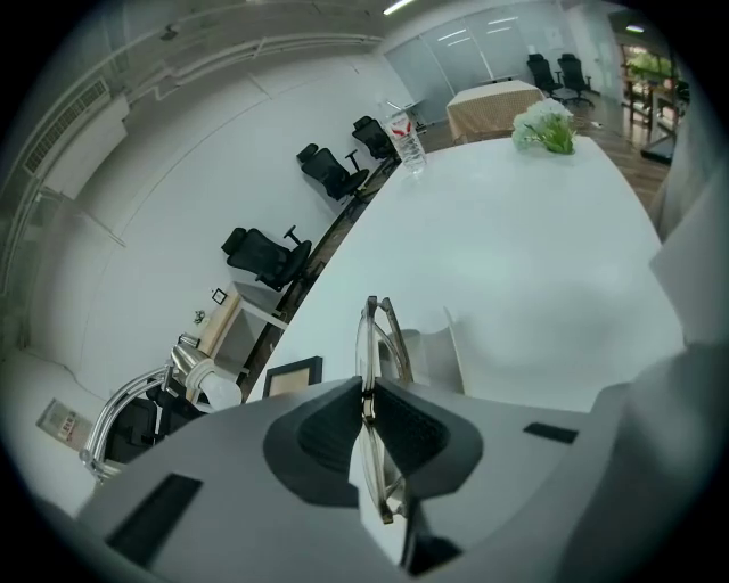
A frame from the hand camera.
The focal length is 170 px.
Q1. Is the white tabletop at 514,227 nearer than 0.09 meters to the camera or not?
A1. No

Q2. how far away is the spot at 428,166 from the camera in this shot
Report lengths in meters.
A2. The spot at 428,166 sits about 0.412 meters away.

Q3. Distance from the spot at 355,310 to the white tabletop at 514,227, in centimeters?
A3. Looks like 26.9 centimeters.

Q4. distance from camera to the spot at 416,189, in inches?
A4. 14.8 inches, roughly.

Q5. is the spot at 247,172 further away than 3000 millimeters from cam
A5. No

